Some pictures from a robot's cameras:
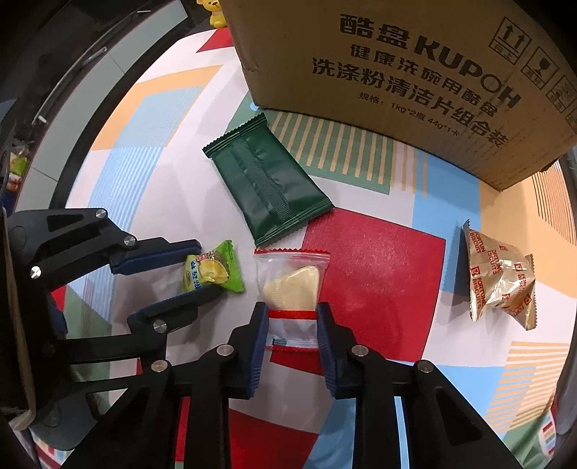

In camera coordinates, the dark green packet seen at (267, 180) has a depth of 14 cm.
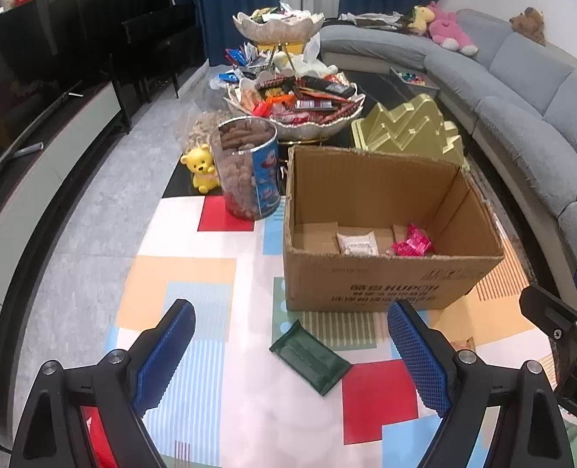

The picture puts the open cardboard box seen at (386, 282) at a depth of 25 cm.
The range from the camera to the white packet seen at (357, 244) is 36 cm.
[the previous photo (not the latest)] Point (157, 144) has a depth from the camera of 17 cm.
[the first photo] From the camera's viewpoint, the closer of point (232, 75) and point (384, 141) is point (384, 141).
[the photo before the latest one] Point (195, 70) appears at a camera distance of 19 cm.
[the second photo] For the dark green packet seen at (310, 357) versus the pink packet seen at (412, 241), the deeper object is the pink packet.
